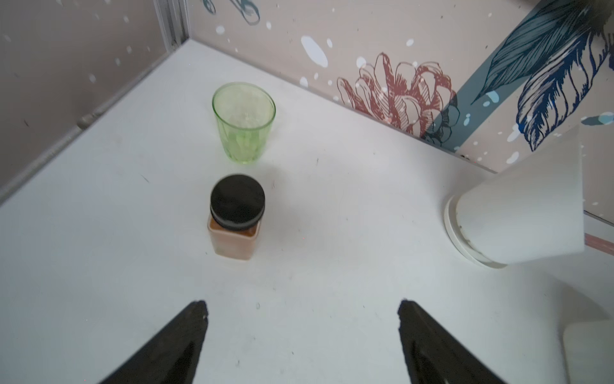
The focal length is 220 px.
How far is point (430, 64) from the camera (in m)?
0.392
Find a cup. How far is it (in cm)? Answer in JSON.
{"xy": [244, 106], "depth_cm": 29.2}
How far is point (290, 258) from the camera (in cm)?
26.4
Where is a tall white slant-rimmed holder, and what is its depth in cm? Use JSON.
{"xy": [516, 220], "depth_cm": 26.5}
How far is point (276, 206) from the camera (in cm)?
29.1
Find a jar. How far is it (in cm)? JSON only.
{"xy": [237, 194], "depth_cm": 17.1}
